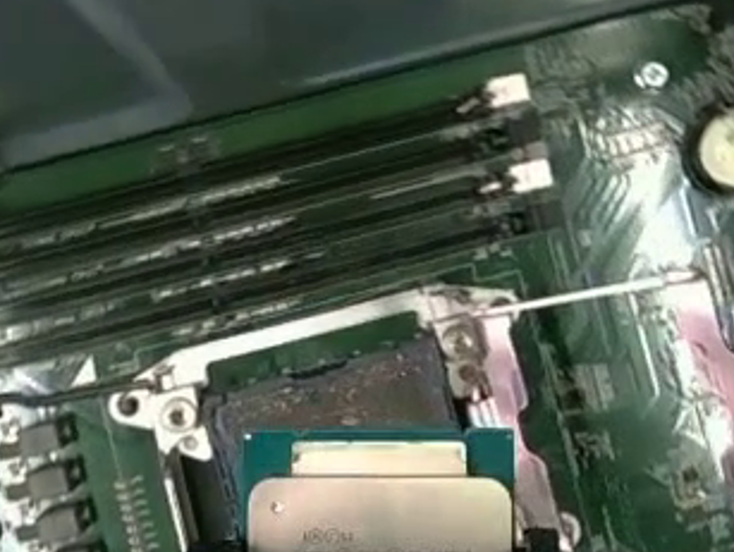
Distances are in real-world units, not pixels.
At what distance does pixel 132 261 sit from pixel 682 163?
0.454 feet

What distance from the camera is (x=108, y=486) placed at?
232 mm

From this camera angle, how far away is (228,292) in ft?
0.76

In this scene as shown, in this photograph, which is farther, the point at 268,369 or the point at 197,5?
the point at 268,369

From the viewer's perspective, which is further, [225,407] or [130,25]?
[225,407]

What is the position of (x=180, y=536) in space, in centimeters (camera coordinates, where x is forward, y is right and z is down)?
(22.9, -4.5, 6.2)

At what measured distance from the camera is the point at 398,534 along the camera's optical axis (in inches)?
6.07

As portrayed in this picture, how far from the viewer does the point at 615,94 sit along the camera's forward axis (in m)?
0.24

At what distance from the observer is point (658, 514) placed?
0.24 m

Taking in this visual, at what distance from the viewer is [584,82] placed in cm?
23.8

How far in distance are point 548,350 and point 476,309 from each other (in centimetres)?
2.1

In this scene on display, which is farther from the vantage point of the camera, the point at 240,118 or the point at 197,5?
the point at 240,118

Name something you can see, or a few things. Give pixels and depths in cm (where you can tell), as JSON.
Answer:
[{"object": "cpu cover", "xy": [728, 397], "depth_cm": 23.8}, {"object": "thin silvery wire lever", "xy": [598, 292]}]

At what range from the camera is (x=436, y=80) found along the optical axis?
0.23 meters

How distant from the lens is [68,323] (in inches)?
9.09

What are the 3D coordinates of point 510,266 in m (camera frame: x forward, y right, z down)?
(0.236, 0.035, -0.003)

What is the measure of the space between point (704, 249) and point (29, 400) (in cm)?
17.0

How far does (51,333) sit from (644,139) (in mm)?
154
